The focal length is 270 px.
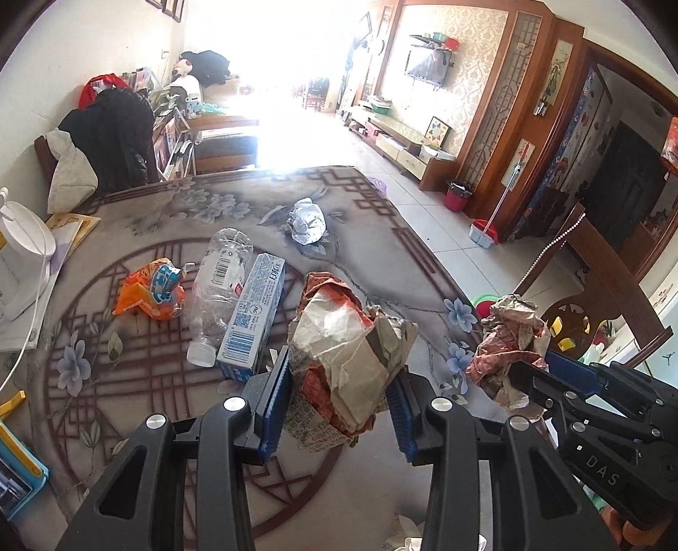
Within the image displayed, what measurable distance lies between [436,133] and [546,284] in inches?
75.03

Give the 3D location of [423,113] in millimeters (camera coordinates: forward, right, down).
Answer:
(2635, 984, -1914)

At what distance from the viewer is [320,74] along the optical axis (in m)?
3.861

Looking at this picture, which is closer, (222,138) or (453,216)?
(222,138)

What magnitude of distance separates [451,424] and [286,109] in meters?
4.860

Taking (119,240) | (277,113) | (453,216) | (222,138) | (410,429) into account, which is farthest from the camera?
(277,113)

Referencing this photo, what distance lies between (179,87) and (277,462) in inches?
78.53

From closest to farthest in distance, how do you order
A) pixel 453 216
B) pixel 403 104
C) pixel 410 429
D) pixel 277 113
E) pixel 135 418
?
pixel 410 429
pixel 135 418
pixel 453 216
pixel 403 104
pixel 277 113

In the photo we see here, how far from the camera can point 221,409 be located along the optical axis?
69 millimetres

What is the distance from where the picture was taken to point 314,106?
13.517 feet

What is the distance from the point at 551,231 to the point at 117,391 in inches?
150.64

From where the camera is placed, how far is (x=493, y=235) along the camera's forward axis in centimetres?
193.5

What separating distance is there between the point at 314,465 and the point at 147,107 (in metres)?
0.923

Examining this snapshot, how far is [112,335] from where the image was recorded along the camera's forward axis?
0.248 meters

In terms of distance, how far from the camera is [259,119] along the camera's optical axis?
5.302 feet

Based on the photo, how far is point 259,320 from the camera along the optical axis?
0.860 feet

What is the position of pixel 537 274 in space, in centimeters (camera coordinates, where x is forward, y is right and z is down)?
(56.0, 51.3, -0.8)

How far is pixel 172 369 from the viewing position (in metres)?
0.246

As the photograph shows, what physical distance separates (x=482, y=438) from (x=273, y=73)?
5.335m

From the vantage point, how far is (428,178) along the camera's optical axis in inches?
94.84

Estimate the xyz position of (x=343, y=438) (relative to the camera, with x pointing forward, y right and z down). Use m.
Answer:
(0.094, 0.002, 0.065)

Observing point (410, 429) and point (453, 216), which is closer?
point (410, 429)

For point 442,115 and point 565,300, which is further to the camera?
point 442,115
